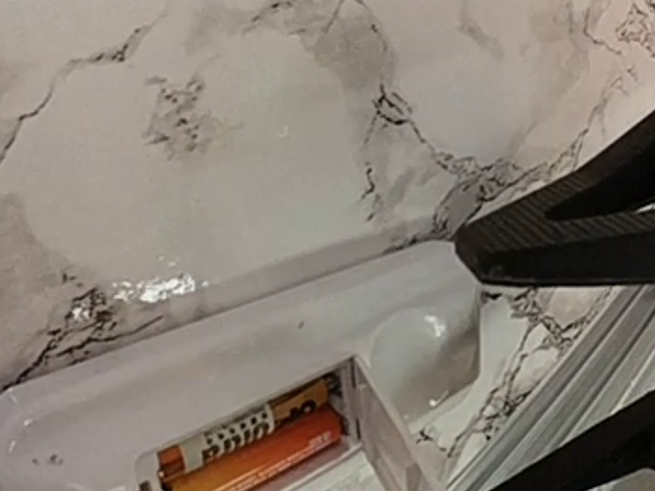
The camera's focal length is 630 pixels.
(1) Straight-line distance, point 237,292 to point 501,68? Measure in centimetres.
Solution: Estimated: 11.2cm.
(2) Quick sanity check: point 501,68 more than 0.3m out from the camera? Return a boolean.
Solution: False
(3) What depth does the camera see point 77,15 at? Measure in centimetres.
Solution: 10.4cm.
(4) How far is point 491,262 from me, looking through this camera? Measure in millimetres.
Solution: 94mm from the camera.
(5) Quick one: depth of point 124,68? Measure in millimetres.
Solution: I'd estimate 112mm.
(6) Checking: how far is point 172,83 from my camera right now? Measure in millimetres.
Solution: Roughly 119mm from the viewpoint.
